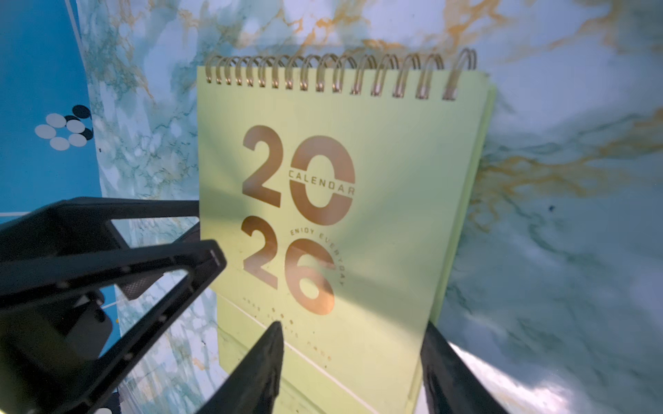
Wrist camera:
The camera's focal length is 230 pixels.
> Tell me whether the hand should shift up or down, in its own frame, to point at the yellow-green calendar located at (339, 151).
Up.
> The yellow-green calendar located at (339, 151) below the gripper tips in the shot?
No.
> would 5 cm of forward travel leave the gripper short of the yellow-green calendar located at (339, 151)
No.
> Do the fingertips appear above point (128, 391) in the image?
Yes.
